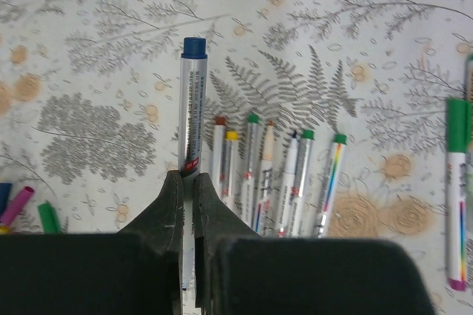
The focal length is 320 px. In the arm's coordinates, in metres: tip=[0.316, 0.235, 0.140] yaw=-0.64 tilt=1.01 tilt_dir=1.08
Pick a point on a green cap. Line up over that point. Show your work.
Green cap: pixel (458, 106)
Where the gripper would land: (226, 180)
Offset right in the picture ≈ 0.175 m
Offset up in the picture ≈ 0.054 m
Picture right, in the arm's axes = (cos(yaw), sin(yaw)) = (cos(-0.64), sin(-0.64)) = (0.802, -0.597)
Picture up, in the arm's axes = (-sin(yaw), cos(yaw)) = (0.597, 0.802)
Move = offset right * picture right + offset up * picture up = 0.175 * (0.802, -0.597) + 0.054 * (0.597, 0.802) = (0.173, -0.061) m
Goal = tip + move = (0.316, 0.235) + (0.173, -0.061) = (0.489, 0.174) m
Distance to move = sqrt(0.173^2 + (-0.061)^2) = 0.183 m
Lined up before moving (within 0.02 m)? 0.183 >= 0.02, so no
